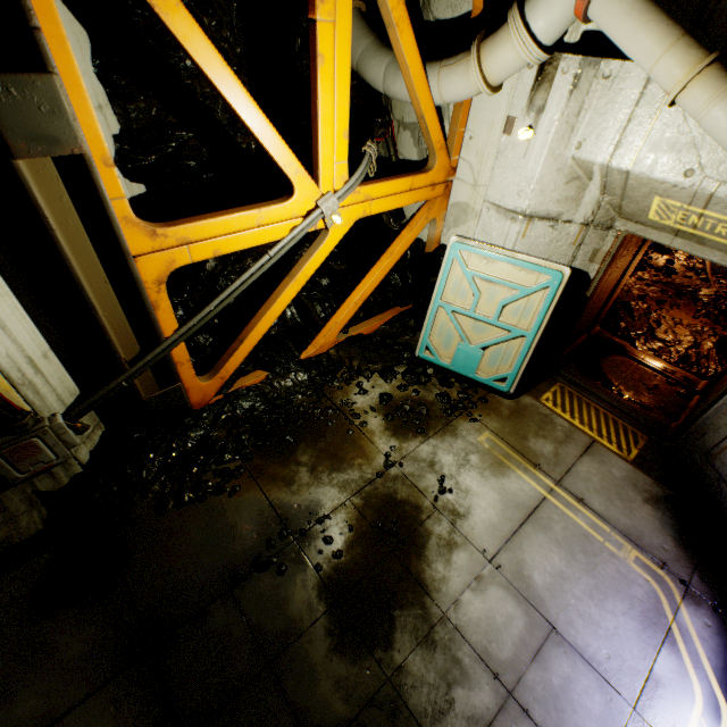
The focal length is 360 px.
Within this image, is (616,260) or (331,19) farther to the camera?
(616,260)

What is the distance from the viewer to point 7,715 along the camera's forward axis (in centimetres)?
287

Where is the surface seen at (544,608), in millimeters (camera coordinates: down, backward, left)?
(2458, -3650, -1819)

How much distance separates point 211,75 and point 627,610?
6290 millimetres

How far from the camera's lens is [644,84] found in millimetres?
3443

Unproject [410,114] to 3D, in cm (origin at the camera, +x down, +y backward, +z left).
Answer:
(-400, -582, -76)

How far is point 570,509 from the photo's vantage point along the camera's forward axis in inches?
175

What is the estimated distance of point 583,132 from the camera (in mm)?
3957

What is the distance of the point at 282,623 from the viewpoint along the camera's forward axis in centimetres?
342

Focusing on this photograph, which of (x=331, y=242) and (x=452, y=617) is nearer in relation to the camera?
(x=452, y=617)

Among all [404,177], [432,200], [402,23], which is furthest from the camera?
[432,200]

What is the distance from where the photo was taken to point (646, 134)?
357cm

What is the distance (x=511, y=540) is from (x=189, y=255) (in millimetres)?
4656

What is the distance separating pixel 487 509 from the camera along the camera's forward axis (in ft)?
14.3

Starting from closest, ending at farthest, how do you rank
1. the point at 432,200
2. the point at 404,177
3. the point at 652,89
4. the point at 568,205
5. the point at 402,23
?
1. the point at 652,89
2. the point at 402,23
3. the point at 568,205
4. the point at 404,177
5. the point at 432,200

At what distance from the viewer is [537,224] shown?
4.72 metres

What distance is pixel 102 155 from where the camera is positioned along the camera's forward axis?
2820 mm

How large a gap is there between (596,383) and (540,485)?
2.33m

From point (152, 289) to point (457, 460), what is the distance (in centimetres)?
410

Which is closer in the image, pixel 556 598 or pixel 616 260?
pixel 556 598

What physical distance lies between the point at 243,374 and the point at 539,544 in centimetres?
437

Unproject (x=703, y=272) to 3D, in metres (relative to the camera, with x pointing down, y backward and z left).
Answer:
(-2.27, -9.02, -8.44)

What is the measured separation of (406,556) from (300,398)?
2.59 m
